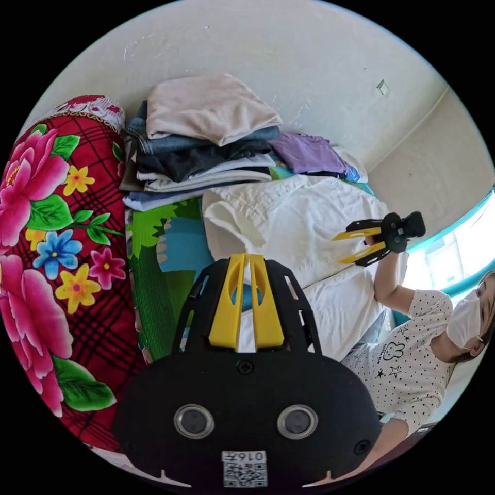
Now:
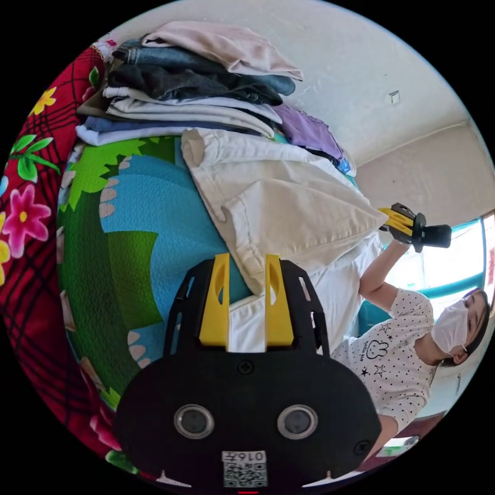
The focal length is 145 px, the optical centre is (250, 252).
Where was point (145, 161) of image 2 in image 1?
[181, 222]
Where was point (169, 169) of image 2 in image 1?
[199, 225]
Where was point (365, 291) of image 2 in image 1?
[380, 297]
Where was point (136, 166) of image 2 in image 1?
[176, 226]
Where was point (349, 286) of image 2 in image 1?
[361, 295]
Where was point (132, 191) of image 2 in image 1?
[177, 243]
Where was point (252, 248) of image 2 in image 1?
hidden
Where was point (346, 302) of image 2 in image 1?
[358, 310]
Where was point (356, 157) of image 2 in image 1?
[367, 160]
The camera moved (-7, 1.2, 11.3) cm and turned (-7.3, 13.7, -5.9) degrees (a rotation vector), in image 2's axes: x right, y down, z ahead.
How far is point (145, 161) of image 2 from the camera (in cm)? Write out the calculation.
Same point in image 1: (181, 222)
Lens distortion: too large to triangulate
Depth ~ 19.5 cm
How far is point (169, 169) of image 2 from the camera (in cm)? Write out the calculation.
Same point in image 1: (199, 225)
Lens distortion: too large to triangulate
Depth ~ 22.0 cm
